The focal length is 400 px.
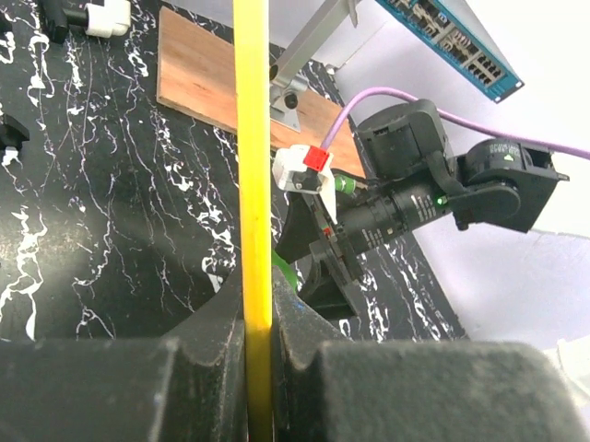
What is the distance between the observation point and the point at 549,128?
2.438ft

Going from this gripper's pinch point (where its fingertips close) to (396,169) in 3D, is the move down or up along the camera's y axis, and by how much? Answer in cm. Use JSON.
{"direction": "up", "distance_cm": 6.7}

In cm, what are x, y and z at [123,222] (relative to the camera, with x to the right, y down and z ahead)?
(-18.4, 0.1, 41.5)

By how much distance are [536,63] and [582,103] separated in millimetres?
106

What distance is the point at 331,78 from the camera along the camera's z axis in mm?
997

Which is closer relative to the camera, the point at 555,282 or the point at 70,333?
the point at 70,333

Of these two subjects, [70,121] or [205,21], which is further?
[205,21]

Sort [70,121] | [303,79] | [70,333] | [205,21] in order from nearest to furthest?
[70,333]
[70,121]
[303,79]
[205,21]

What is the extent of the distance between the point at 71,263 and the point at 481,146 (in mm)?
400

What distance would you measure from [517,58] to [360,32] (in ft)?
1.145

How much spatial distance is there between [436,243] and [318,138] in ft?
1.158

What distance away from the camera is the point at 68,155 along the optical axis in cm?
40.9

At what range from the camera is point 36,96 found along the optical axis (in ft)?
1.369

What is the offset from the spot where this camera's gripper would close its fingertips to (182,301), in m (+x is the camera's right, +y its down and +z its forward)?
(-0.107, 0.067, 0.268)

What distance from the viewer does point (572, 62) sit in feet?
2.357

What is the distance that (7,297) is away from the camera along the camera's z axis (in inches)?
12.13

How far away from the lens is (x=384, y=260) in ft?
2.407

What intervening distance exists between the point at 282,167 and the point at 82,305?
0.721 ft

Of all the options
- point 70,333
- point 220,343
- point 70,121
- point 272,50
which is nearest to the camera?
point 220,343

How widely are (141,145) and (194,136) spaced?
0.094 m

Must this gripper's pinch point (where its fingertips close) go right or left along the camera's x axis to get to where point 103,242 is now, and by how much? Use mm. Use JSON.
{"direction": "left", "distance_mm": 180}

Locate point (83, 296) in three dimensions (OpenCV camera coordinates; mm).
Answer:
(-194, 70, 349)

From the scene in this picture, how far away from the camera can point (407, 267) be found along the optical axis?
0.776 metres

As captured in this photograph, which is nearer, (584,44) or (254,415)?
(254,415)

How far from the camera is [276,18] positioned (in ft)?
2.727

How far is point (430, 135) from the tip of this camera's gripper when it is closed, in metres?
0.268

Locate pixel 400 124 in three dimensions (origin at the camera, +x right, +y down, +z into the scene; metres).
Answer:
(0.092, -0.085, 0.360)
